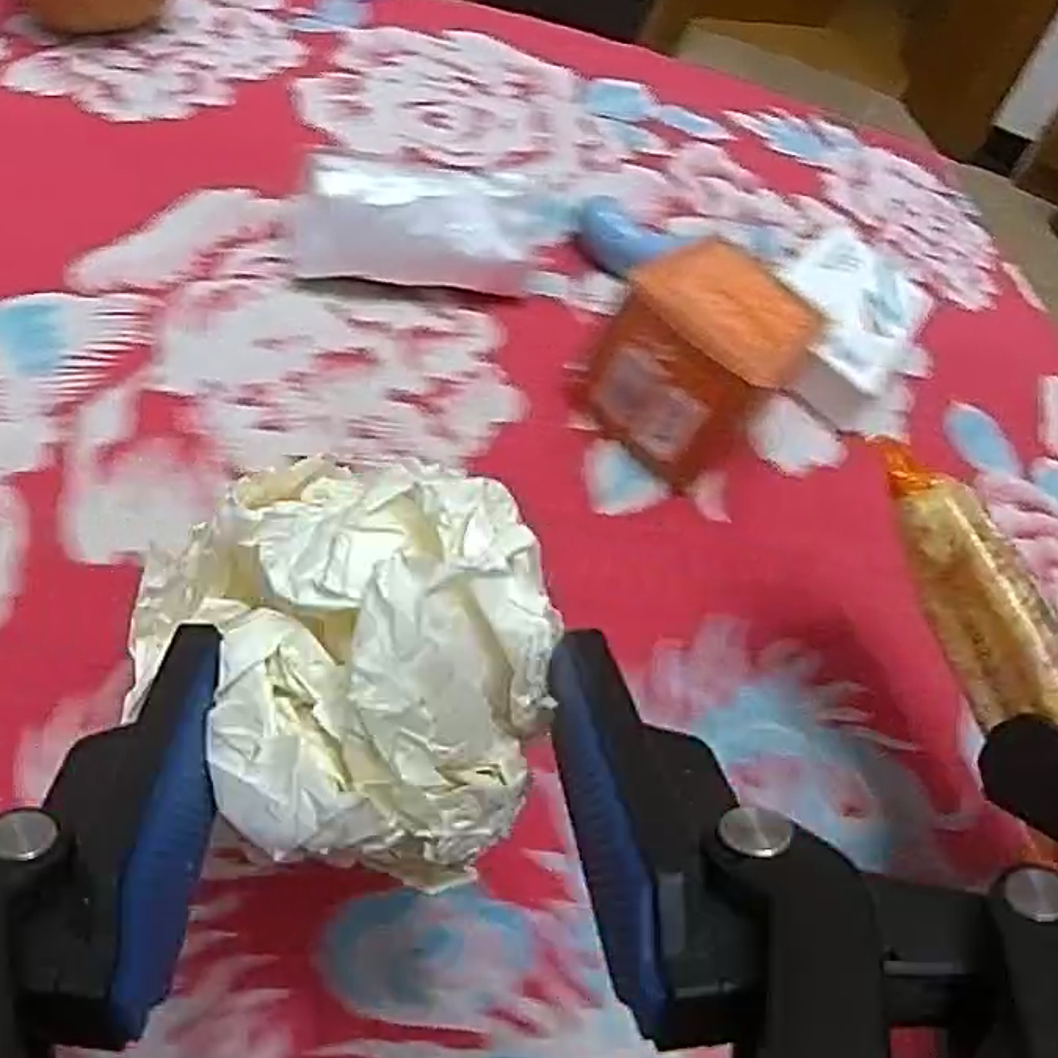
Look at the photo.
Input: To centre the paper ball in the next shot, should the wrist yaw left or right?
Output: left
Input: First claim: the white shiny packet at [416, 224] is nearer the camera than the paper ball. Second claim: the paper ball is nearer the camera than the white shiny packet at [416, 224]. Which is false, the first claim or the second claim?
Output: the first claim
